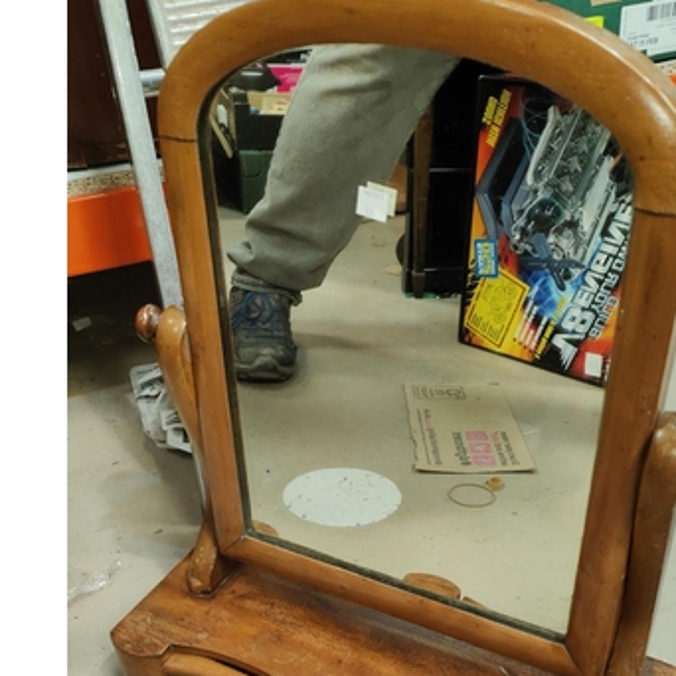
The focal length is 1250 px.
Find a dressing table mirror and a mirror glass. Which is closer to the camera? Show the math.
Dressing table mirror: pixel (437, 631), depth ≈ 93.0 cm
Mirror glass: pixel (437, 340), depth ≈ 108.6 cm
Comparison: 93.0 < 108.6
Closer: dressing table mirror
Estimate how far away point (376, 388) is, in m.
1.07
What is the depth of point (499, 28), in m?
0.73
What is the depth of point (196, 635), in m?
0.97
